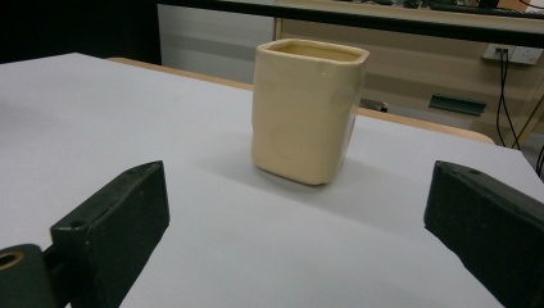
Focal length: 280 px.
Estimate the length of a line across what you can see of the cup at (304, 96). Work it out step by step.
True size: about 13.1 cm
Endpoints: (291, 178), (314, 42)
Size in pixels = sqrt((314 - 291)^2 + (178 - 42)^2) = 138 px
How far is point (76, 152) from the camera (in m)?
0.270
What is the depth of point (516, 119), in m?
1.169
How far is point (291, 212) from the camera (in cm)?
21.9
